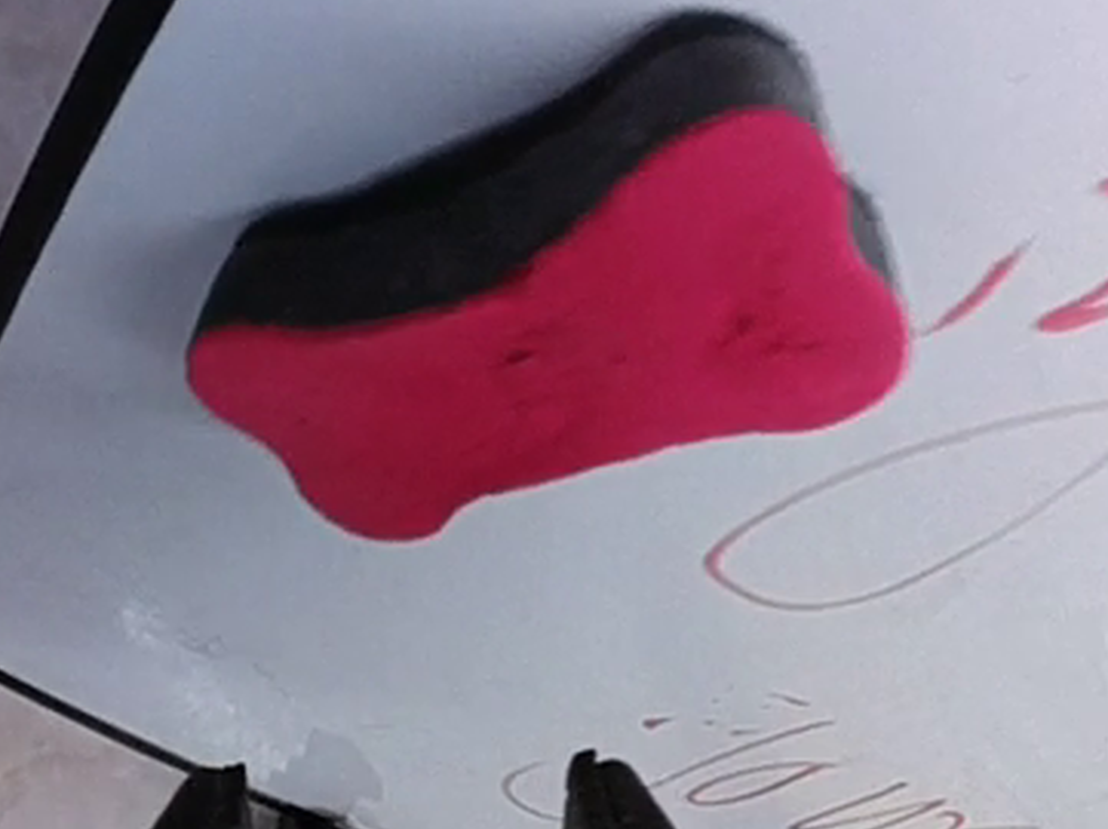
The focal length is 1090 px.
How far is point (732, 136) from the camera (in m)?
0.084
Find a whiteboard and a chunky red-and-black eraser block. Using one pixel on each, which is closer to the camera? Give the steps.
Whiteboard: pixel (983, 670), depth ~ 15.8 cm
Chunky red-and-black eraser block: pixel (633, 271), depth ~ 9.3 cm
Depths: 9.3 < 15.8
Answer: chunky red-and-black eraser block
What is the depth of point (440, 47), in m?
0.103
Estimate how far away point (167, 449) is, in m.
0.155
